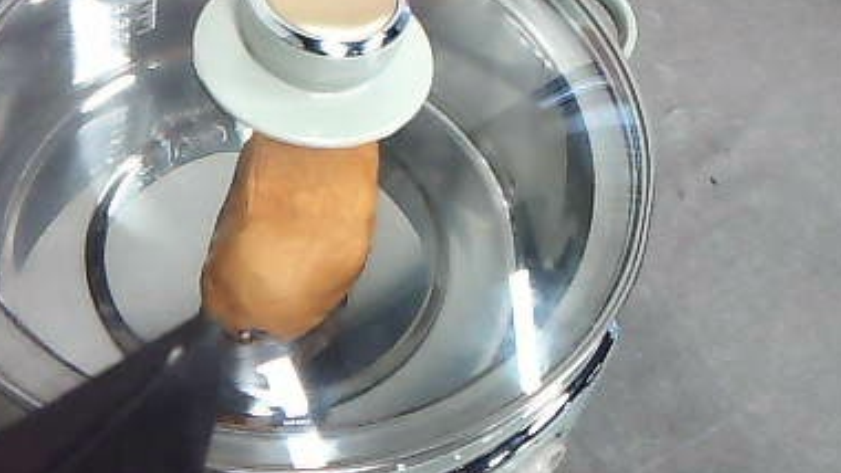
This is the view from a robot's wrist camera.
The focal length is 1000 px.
Seen from the wrist camera, if the gripper carried a box over to the lid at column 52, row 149, which way would the gripper move, right or left?
Left.
With y growing downward, would a filter keeping objects whose y is greater than the y of the lid keep the orange-brown potato?
Yes.
Which way, rightward or leftward in the camera's view, must the orange-brown potato be slid to knock into the lid?
Leftward.
If the orange-brown potato were slid right in the camera's view with the gripper held still, would the two get closer?
Yes.
